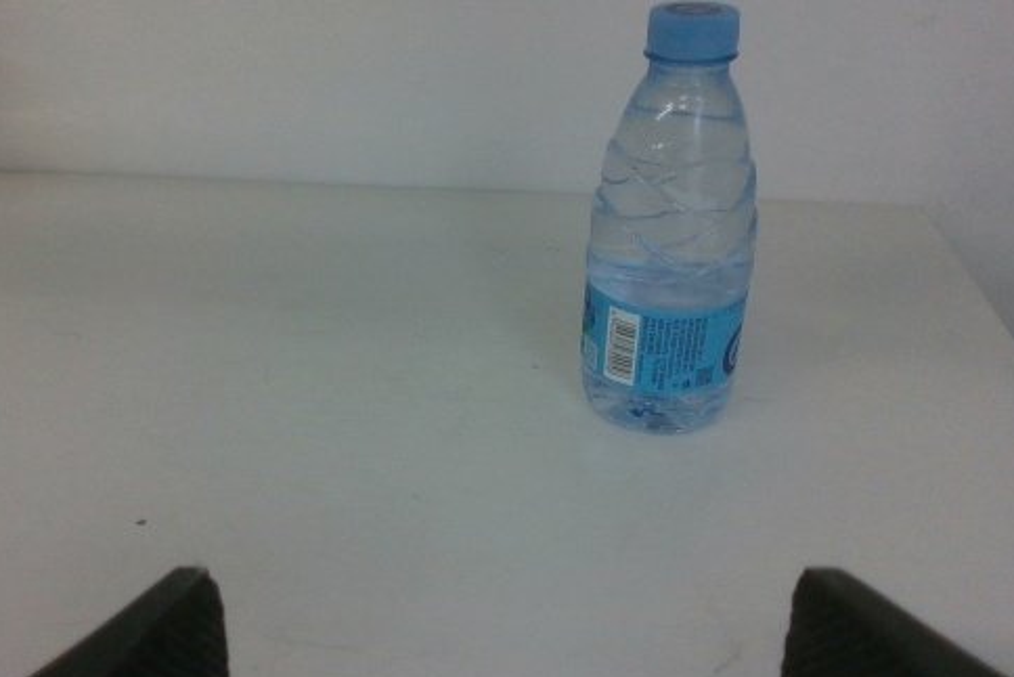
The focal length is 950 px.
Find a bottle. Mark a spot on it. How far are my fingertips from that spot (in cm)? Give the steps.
Where the fingertips would meet: at (510, 631), depth ≈ 11.9 cm
Bottle: at (675, 210), depth ≈ 33.2 cm
Ahead = object depth − fingertip depth = 33.2 − 11.9 = 21.3 cm
Right of the fingertips ≈ 7.0 cm
Down from the fingertips ≈ -9.0 cm
Distance = √(ahead² + right² + down²) = √(21.3² + 7.0² + (-9.0)²) = 24.2 cm
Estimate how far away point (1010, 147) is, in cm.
57.7
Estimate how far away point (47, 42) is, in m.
0.625
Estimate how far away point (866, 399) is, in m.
0.415
